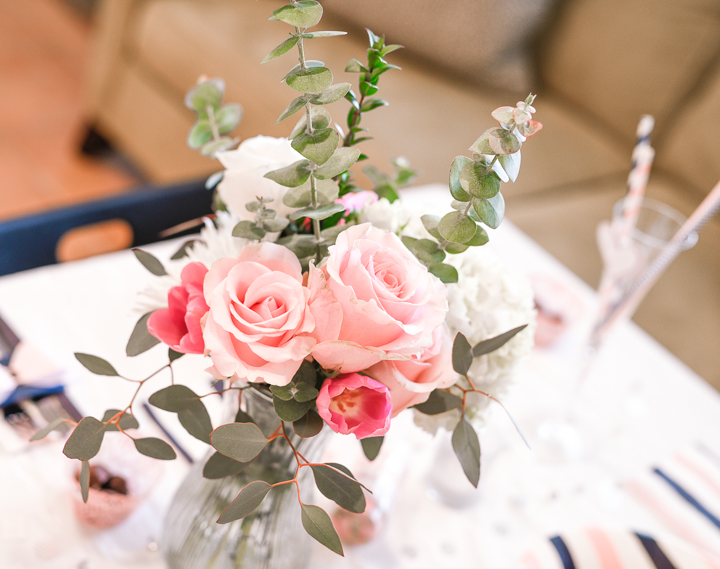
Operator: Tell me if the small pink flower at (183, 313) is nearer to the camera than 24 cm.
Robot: no
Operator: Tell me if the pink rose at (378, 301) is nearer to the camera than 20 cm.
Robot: no
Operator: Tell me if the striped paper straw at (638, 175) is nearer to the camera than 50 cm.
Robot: no
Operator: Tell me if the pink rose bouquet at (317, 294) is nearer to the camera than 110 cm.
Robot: yes
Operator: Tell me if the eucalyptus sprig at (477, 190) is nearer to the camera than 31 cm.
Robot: no
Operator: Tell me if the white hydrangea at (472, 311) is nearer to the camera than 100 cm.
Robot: yes
